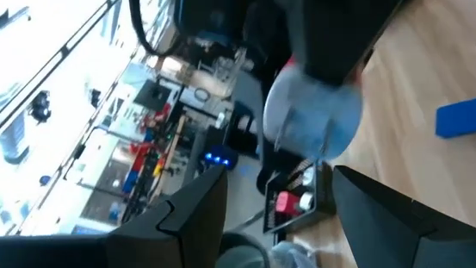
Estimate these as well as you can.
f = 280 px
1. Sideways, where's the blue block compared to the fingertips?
right by 8.2 in
